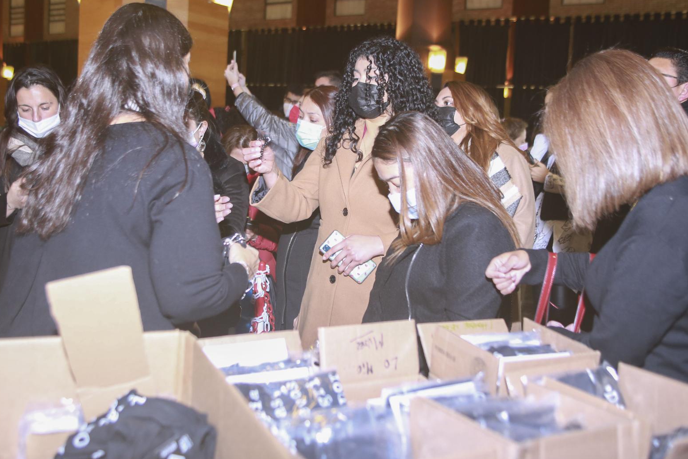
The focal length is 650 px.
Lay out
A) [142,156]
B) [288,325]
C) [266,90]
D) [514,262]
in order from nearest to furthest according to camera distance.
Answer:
[142,156], [514,262], [288,325], [266,90]

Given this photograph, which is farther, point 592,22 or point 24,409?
point 592,22

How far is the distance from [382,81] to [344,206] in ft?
1.58

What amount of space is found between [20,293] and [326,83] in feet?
10.1

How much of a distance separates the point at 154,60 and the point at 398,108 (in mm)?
1157

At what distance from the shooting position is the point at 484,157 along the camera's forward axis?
2.97 metres

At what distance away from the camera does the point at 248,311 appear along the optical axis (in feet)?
11.5

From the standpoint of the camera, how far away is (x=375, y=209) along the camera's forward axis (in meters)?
2.33

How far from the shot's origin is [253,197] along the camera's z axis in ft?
8.60

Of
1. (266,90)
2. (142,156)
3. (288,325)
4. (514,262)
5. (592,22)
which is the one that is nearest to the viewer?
(142,156)

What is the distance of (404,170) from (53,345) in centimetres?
114

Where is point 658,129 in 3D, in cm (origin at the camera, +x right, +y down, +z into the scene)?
(66, -21, 139)

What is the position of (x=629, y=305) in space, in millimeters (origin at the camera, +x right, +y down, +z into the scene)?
(560, 148, 1299)

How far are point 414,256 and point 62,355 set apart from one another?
1.12 metres

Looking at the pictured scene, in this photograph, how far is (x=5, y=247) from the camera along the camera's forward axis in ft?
6.99

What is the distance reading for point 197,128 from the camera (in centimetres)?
259

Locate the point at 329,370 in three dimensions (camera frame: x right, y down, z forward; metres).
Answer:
(-0.03, 0.25, 1.18)

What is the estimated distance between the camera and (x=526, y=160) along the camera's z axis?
124 inches

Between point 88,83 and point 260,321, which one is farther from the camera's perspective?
point 260,321

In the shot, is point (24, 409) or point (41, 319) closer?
point (24, 409)

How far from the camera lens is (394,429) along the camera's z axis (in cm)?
102

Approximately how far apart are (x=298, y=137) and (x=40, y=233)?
6.08 ft

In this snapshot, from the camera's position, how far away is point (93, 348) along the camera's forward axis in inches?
40.9
